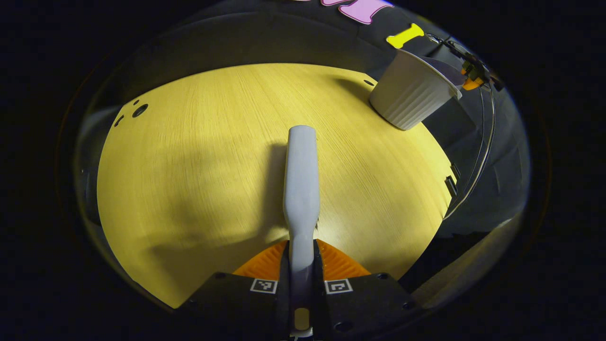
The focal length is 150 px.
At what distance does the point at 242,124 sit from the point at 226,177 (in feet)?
0.302

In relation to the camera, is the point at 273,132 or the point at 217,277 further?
the point at 273,132

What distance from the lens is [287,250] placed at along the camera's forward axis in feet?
0.383

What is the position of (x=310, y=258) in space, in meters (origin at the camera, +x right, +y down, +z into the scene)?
(0.006, 0.076, 0.103)

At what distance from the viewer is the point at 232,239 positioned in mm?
133

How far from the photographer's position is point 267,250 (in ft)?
0.378

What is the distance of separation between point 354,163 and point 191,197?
0.223 m

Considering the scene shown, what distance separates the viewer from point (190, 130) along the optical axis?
0.169m

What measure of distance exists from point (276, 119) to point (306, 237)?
0.613 feet

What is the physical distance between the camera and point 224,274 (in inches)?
2.65

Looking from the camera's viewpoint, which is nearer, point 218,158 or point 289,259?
point 289,259

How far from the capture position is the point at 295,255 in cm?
10.4

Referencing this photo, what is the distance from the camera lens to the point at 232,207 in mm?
148

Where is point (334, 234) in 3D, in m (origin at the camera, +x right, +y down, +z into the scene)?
(0.038, 0.080, 0.163)

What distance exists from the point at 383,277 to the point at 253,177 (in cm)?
16.5

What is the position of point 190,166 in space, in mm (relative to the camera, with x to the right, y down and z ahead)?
(-141, -12, 152)

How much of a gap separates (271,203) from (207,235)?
0.277 feet

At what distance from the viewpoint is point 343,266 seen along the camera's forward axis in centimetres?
9.1

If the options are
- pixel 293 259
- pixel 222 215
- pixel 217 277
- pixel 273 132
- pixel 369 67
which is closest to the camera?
pixel 217 277

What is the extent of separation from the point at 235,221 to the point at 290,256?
0.246ft

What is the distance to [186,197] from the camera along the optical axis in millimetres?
136

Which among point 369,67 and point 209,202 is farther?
point 369,67

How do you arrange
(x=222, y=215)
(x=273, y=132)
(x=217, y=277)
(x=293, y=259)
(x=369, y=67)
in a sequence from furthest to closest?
(x=369, y=67) > (x=273, y=132) > (x=222, y=215) > (x=293, y=259) > (x=217, y=277)
